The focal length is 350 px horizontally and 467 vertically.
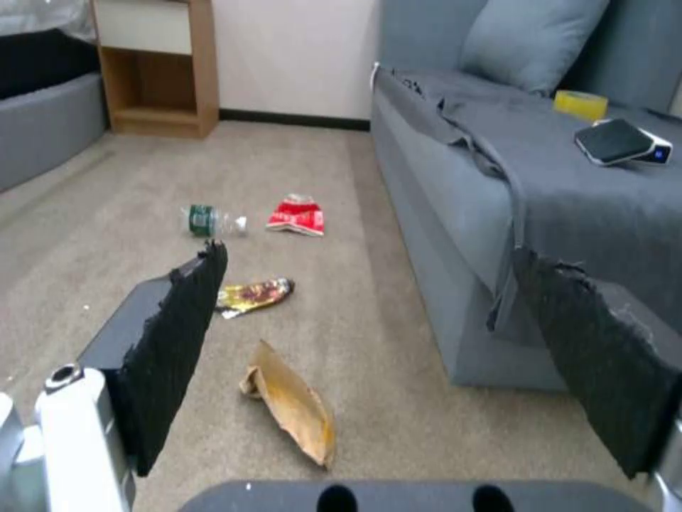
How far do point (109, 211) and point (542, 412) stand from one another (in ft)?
3.839

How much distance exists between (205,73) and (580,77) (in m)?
1.544

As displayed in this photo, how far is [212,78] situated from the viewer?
1735 mm

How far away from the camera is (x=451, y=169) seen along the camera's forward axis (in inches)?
23.56

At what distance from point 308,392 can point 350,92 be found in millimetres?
1556

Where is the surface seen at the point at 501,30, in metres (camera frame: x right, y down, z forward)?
(0.591, -0.633, 1.275)

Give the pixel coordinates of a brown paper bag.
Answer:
(291,406)

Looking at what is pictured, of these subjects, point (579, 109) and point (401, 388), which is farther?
point (579, 109)

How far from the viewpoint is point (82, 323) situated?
679 mm

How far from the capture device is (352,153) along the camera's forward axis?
5.350 ft

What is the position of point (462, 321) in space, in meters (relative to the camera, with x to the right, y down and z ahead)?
(0.208, 0.083, 0.602)

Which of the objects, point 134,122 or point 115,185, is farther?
point 134,122

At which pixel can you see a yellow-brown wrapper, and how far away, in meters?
(253, 295), 0.772 meters

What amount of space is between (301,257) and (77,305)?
1.632 feet

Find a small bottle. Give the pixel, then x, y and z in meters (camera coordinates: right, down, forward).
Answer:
(211, 220), at (-0.358, -0.077, 0.943)

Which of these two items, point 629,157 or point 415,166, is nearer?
point 629,157

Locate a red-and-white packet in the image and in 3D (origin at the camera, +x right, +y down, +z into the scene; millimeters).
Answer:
(298, 216), at (-133, -94, 1040)

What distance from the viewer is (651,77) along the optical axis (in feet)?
3.221

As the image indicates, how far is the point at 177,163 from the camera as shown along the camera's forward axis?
4.420 ft

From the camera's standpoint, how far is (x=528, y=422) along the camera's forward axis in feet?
1.989

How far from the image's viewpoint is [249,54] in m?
1.782
